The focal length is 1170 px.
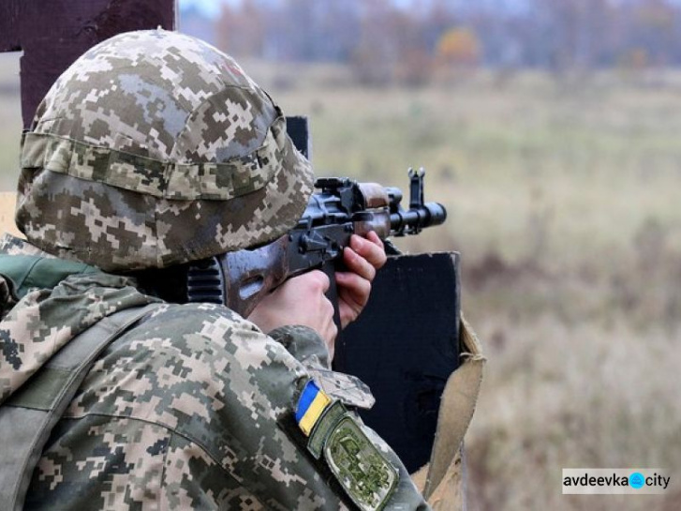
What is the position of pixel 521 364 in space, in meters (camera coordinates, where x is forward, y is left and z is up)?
(7.84, -1.21, -0.72)

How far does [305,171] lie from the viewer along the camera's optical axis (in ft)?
7.19

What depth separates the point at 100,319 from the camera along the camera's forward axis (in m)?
1.77

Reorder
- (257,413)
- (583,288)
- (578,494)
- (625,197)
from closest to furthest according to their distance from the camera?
(257,413)
(578,494)
(583,288)
(625,197)

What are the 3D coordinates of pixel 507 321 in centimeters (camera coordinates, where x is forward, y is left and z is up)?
(873, -124, -49)

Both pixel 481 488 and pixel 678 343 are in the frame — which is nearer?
pixel 481 488

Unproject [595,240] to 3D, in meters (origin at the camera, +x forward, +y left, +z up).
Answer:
(11.80, -2.56, 0.15)

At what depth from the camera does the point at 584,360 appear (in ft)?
26.0

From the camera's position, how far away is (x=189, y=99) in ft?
6.29

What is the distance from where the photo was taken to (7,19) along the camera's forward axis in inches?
125

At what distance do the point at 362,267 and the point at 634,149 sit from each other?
14.9 meters

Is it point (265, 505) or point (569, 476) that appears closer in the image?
point (265, 505)

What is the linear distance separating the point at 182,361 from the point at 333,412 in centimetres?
25

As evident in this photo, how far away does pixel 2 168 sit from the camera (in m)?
16.7

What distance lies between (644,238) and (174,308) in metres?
10.2

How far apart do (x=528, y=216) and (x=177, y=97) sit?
1108 centimetres

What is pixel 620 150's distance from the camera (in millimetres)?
17199

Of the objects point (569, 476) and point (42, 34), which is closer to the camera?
point (42, 34)

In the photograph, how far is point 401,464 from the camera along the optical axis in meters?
1.90

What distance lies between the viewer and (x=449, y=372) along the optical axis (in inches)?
127

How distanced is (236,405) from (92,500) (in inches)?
9.7

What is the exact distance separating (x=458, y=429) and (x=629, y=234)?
30.2 ft

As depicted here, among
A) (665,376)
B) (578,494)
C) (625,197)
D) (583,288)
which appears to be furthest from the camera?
(625,197)
